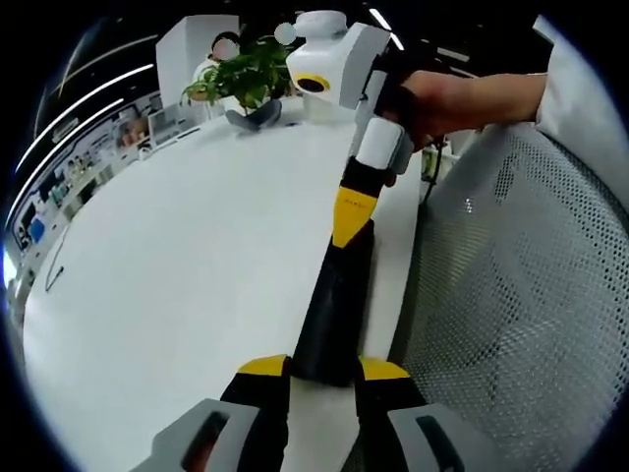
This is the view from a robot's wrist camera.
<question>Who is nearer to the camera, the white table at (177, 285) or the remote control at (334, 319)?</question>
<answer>The remote control.</answer>
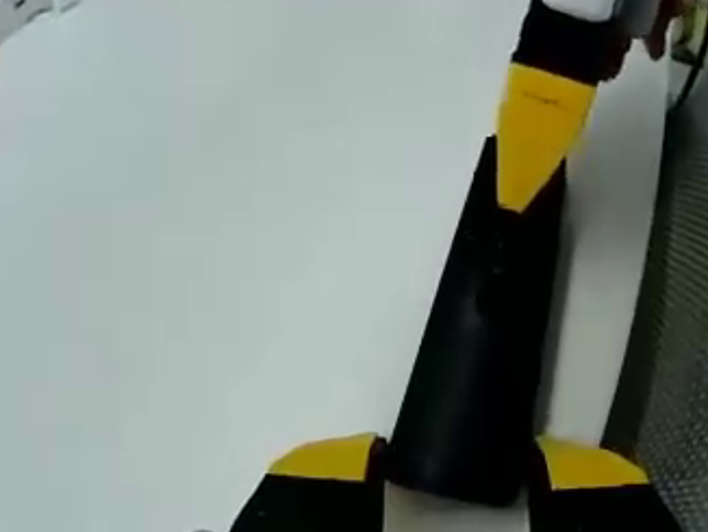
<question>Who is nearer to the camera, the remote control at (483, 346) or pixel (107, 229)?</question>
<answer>The remote control at (483, 346).</answer>
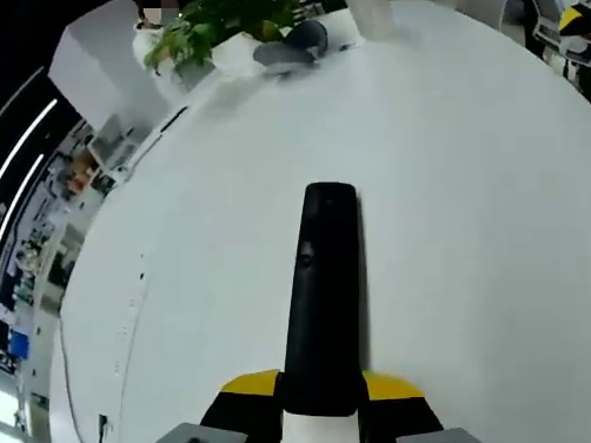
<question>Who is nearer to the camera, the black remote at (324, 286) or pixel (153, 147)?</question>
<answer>The black remote at (324, 286).</answer>
